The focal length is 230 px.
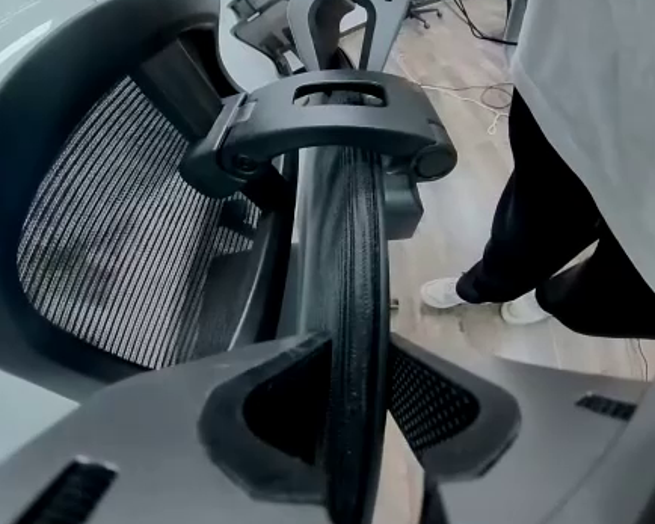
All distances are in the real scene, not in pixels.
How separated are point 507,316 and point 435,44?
2.277 meters

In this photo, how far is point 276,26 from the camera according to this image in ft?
3.231

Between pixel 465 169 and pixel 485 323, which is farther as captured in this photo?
pixel 465 169

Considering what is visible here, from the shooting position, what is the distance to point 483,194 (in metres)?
0.823

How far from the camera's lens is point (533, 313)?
23.88 inches

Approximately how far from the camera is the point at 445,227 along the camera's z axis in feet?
2.886

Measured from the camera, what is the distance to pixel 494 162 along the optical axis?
82.9 cm

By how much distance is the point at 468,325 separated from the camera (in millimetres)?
724

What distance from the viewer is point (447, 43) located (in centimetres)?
126.8

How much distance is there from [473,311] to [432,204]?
0.504 meters

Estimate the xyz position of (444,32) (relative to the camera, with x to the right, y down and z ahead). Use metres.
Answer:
(1.078, -2.200, 1.346)

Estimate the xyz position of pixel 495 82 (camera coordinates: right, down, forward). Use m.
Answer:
(1.046, -1.116, 0.924)

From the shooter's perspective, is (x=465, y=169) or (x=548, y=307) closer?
(x=548, y=307)

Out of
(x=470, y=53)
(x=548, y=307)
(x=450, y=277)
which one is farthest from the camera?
(x=470, y=53)

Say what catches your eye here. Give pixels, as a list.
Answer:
- curved headrest (98, 237)

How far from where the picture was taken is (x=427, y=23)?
1529mm

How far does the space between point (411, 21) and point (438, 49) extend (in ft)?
3.658

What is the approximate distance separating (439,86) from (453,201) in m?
0.970
